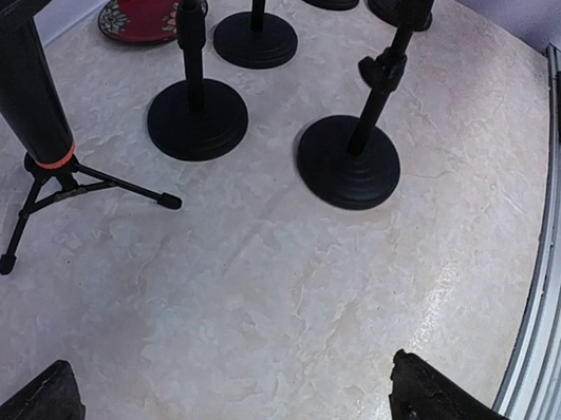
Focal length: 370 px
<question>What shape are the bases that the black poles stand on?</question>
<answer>Round, flat discs</answer>
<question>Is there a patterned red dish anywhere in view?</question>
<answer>Yes, there is a patterned red dish in view.</answer>
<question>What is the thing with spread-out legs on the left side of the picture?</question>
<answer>It is a small black tripod-style stand.</answer>
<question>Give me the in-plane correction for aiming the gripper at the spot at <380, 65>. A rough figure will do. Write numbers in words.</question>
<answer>Right eleven centimetres and up seven centimetres.</answer>
